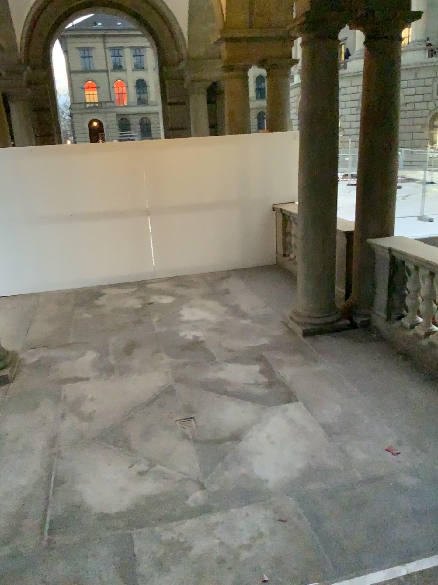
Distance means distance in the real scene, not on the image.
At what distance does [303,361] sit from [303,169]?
1935 mm

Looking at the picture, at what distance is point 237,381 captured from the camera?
174 inches

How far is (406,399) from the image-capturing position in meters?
3.94

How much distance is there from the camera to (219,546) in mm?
2658

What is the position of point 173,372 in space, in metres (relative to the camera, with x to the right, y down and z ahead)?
(-0.43, 0.83, 4.68)

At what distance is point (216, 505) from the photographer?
2953 mm

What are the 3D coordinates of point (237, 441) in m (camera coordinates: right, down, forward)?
(0.14, 1.14, 3.57)

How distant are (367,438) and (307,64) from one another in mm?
3463

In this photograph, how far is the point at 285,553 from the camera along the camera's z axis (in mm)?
2594

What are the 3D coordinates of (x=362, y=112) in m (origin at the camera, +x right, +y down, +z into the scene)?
(1.47, -1.77, 4.93)

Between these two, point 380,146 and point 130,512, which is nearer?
point 130,512

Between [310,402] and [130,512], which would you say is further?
[310,402]

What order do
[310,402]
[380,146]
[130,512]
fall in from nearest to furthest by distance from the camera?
[130,512] → [310,402] → [380,146]

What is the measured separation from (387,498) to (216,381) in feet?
6.21

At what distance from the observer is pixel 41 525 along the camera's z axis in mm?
2869

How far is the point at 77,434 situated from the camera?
12.3ft

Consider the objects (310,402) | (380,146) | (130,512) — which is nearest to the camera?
(130,512)

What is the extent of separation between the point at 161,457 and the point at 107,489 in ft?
1.47

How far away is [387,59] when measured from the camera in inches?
186

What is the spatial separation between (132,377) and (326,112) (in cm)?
319

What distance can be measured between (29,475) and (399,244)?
3.85 meters

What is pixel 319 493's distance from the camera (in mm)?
2990
